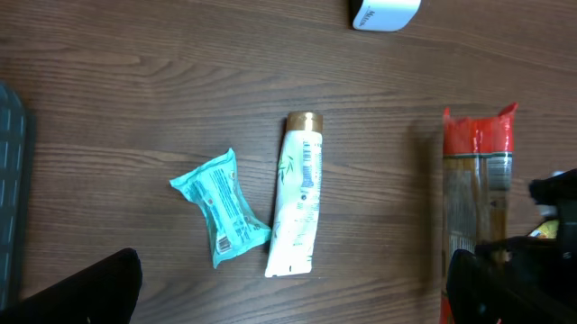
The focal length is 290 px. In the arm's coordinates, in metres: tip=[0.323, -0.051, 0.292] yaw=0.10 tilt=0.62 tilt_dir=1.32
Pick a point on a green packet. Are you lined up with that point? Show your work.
Green packet: pixel (209, 185)
Where the gripper would land if lowered vertically: (235, 215)
Error right in the picture ≈ -0.032 m
Error up in the picture ≈ 0.035 m
Picture right, in the arm's axes = (cos(yaw), sin(yaw)) = (cos(0.10), sin(0.10)) = (0.995, 0.100)
Picture up, in the arm's axes = (-sin(yaw), cos(yaw)) = (-0.100, 0.995)
Move = error right × picture right + error up × picture up = -0.032 × (0.995, 0.100) + 0.035 × (-0.100, 0.995) = (-0.035, 0.032) m
Goal = tip + move = (0.323, -0.051) + (-0.035, 0.032) = (0.288, -0.019) m
Distance to move = √((-0.035)² + 0.032²) = 0.047 m
Lined up (within 0.02 m)? 0.047 ≥ 0.02, so no
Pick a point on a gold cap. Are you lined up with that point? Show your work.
Gold cap: pixel (303, 121)
Where the gripper would land if lowered vertically: (235, 215)
Error right in the picture ≈ 0.080 m
Error up in the picture ≈ 0.120 m
Picture right, in the arm's axes = (cos(yaw), sin(yaw)) = (cos(0.10), sin(0.10)) = (0.995, 0.100)
Picture up, in the arm's axes = (-sin(yaw), cos(yaw)) = (-0.100, 0.995)
Move = error right × picture right + error up × picture up = 0.080 × (0.995, 0.100) + 0.120 × (-0.100, 0.995) = (0.068, 0.127) m
Goal = tip + move = (0.323, -0.051) + (0.068, 0.127) = (0.391, 0.076) m
Distance to move = √(0.068² + 0.127²) = 0.144 m
Lined up (within 0.02 m)? 0.144 ≥ 0.02, so no
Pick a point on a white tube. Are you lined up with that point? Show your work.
White tube: pixel (301, 157)
Where the gripper would land if lowered vertically: (235, 215)
Error right in the picture ≈ 0.078 m
Error up in the picture ≈ 0.072 m
Picture right, in the arm's axes = (cos(yaw), sin(yaw)) = (cos(0.10), sin(0.10)) = (0.995, 0.100)
Picture up, in the arm's axes = (-sin(yaw), cos(yaw)) = (-0.100, 0.995)
Move = error right × picture right + error up × picture up = 0.078 × (0.995, 0.100) + 0.072 × (-0.100, 0.995) = (0.070, 0.079) m
Goal = tip + move = (0.323, -0.051) + (0.070, 0.079) = (0.393, 0.028) m
Distance to move = √(0.070² + 0.079²) = 0.106 m
Lined up (within 0.02 m)? 0.106 ≥ 0.02, so no
